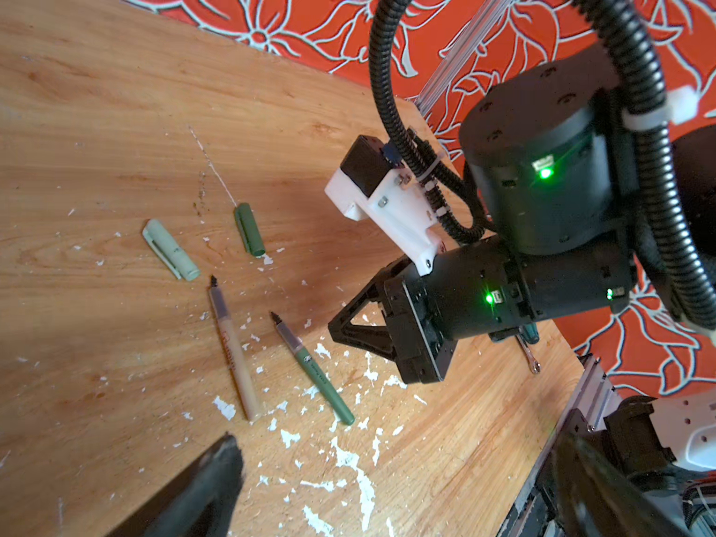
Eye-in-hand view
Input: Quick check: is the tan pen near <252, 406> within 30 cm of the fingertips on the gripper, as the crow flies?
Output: yes
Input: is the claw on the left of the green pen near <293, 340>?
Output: no
